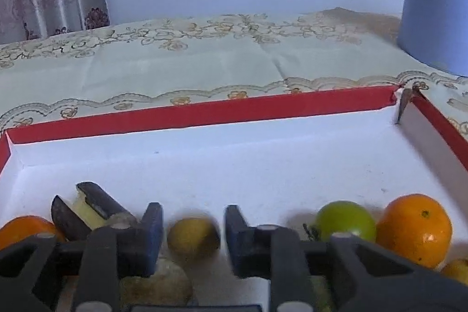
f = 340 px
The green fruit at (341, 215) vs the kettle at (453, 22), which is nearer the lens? the green fruit
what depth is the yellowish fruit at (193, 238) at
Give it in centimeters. I'd say 16.1 cm.
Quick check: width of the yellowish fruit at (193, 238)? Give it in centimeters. Looks like 2.6 cm.
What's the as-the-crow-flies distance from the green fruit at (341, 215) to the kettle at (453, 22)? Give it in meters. About 0.345 m, straight-line.
